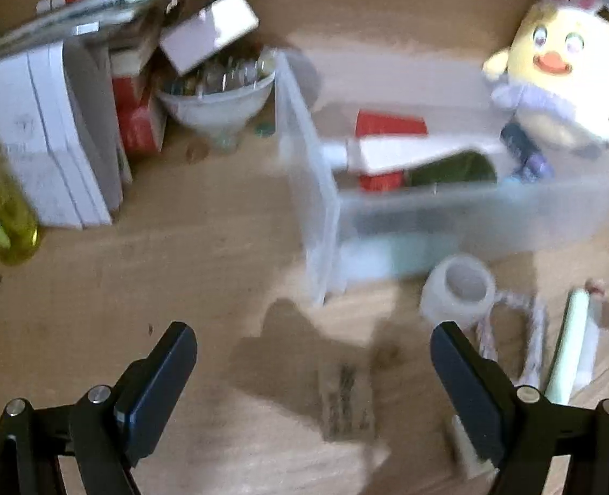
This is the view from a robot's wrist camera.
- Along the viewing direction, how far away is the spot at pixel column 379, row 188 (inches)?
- around 8in
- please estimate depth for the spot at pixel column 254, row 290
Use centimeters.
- around 18cm
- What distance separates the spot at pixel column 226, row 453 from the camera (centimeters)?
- around 13cm
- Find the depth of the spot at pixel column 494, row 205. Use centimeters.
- around 14cm
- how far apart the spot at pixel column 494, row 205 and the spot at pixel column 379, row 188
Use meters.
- around 0.09m
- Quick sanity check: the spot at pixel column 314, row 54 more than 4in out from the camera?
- yes
